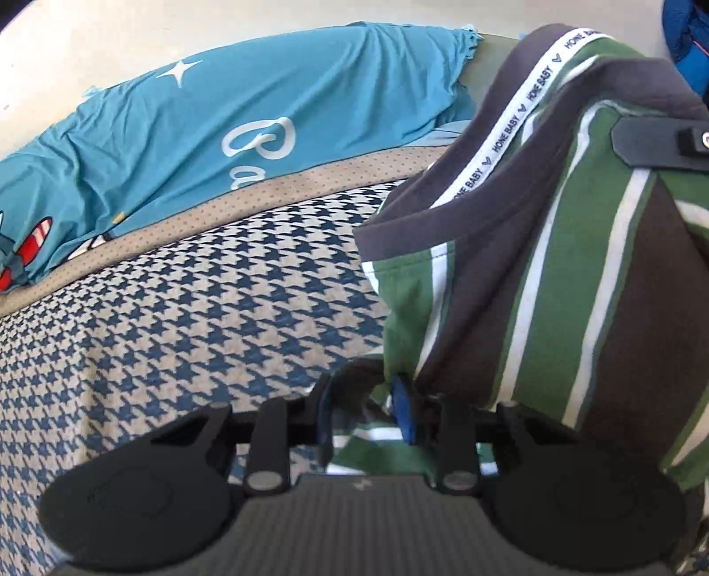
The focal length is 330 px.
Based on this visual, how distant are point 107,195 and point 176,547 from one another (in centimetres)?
37.0

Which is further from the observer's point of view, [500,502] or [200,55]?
[200,55]

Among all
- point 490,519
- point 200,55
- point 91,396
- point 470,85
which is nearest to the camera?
point 490,519

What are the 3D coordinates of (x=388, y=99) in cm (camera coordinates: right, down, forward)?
(2.9, -22.3, 31.0)

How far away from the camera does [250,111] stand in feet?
0.922

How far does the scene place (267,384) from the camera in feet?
0.601

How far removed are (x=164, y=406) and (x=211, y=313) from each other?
0.076m

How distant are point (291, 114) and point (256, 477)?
12.96 inches

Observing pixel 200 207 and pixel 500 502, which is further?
pixel 200 207

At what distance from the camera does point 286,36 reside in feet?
0.866

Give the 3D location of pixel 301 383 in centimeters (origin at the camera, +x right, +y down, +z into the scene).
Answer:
(-3.4, 4.5, 18.3)

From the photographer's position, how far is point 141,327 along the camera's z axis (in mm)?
214

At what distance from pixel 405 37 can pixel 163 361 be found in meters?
0.397

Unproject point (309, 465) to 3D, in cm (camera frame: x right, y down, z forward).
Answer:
(-2.6, 8.1, 15.2)

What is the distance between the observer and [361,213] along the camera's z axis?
28.4cm

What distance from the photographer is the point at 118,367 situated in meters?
0.192

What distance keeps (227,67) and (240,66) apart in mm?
15

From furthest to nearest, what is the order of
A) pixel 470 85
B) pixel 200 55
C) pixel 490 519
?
pixel 470 85 → pixel 200 55 → pixel 490 519

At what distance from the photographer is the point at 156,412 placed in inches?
6.69

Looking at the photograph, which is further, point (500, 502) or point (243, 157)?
point (243, 157)

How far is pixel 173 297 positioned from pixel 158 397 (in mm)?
89

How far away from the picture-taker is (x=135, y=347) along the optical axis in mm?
203

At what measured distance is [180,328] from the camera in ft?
0.699
